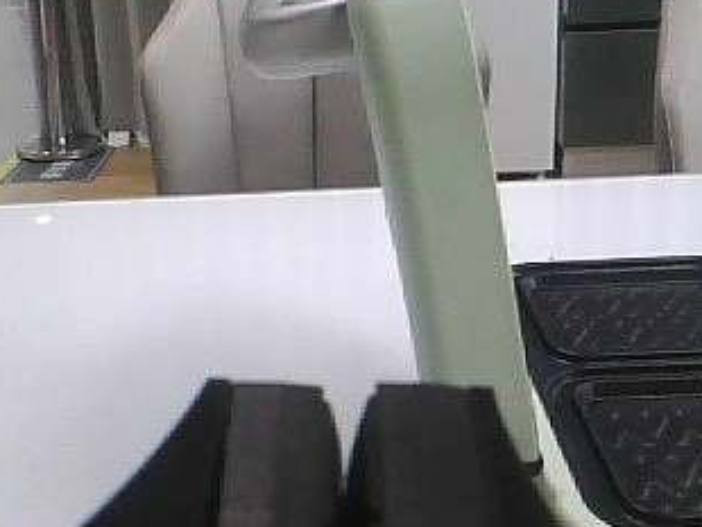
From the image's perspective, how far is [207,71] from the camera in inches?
61.00

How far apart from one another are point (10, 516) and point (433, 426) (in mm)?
435

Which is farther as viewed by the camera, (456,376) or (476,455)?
(456,376)

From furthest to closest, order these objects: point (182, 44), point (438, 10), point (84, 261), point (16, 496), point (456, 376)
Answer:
1. point (182, 44)
2. point (84, 261)
3. point (16, 496)
4. point (456, 376)
5. point (438, 10)

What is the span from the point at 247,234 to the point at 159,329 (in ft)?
0.569

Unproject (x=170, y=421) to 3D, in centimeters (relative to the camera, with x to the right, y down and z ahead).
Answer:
(-9.2, 8.1, 57.5)

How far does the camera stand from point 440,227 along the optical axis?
326 millimetres

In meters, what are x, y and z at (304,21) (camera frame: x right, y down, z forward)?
(-0.015, -0.078, 0.355)

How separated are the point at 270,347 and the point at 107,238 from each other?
244 millimetres

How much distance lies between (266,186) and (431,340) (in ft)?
4.322

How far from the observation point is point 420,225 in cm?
32.6

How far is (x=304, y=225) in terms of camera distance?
85.6 cm

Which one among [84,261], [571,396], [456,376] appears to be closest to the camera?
[456,376]

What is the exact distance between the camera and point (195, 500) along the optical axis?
0.308 feet

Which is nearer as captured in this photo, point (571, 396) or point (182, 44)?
point (571, 396)

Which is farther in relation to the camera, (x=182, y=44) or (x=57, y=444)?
(x=182, y=44)

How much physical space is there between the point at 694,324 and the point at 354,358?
7.66 inches

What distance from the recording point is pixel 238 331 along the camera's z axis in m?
0.674

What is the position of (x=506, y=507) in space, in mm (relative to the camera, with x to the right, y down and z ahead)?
(13, 20, 94)

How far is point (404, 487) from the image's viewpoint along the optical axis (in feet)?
0.312

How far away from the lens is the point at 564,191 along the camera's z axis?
907 mm

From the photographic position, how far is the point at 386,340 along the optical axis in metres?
0.655

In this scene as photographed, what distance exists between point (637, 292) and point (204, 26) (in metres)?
1.089
